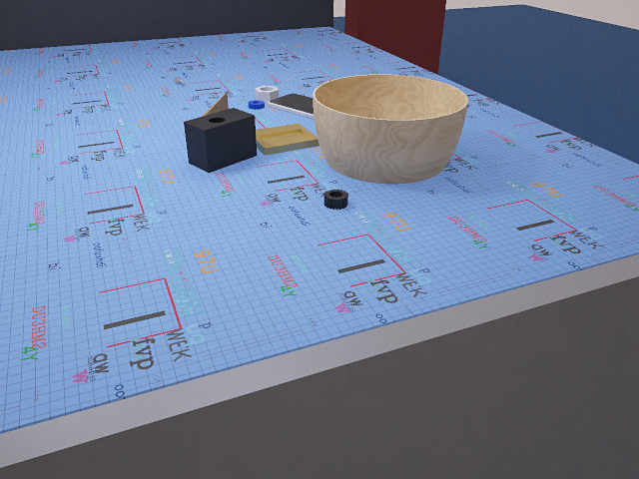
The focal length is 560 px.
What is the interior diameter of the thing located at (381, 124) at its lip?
201 millimeters

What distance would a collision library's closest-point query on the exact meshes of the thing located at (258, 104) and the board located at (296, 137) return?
122 millimeters

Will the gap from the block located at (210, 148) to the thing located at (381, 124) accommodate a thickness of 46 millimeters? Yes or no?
yes

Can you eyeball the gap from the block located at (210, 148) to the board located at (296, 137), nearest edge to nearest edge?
11 millimeters

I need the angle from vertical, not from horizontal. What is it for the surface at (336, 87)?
1°

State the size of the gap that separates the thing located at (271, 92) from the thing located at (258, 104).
11 millimeters

